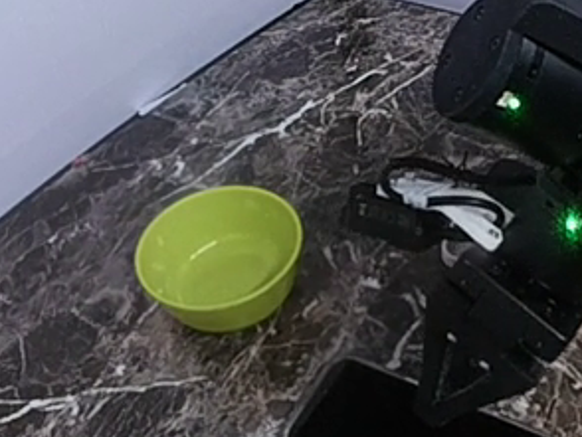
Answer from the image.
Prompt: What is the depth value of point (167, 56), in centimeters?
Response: approx. 71.7 centimeters

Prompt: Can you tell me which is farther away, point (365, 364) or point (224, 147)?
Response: point (224, 147)

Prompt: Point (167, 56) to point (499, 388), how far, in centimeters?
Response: approx. 53.7 centimeters

